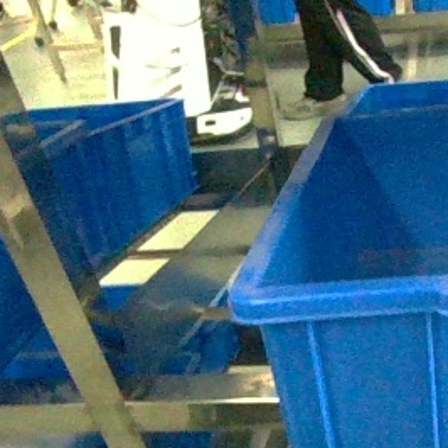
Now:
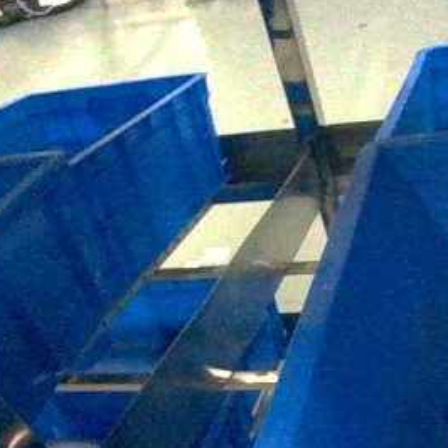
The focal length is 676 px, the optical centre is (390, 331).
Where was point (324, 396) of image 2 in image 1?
[301, 219]
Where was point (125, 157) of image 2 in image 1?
[123, 144]
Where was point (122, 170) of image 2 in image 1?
[118, 156]
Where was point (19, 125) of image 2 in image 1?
hidden
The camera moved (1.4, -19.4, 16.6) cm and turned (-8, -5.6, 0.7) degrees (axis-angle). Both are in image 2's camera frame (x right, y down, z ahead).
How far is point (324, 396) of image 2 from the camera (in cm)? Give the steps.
In image 1: (301, 219)
Lens distortion: small
Corrected for the turn = (301, 219) rotated by (8, 5.6, -0.7) degrees = (364, 121)
Parallax in y = 121 - 396 = -275 px
Pixels from centre = 121 - 331 = -210 px
Depth = (focal length * move down - pixels from centre * move ahead) / parallax = (676 * (-19.4) - (-210) * 16.6) / (-275) = (-13114.4 - (-3486)) / (-275) = -9628.4 / (-275) = 35.0 cm
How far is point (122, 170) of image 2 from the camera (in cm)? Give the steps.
In image 1: (118, 156)
Lens distortion: small
Corrected for the turn = (118, 156) rotated by (8, 5.6, -0.7) degrees = (179, 62)
Parallax in y = 62 - 170 = -108 px
Pixels from centre = 62 - 331 = -269 px
Depth = (focal length * move down - pixels from centre * move ahead) / parallax = (676 * (-19.4) - (-269) * 16.6) / (-108) = (-13114.4 - (-4465.4)) / (-108) = -8649 / (-108) = 80.1 cm
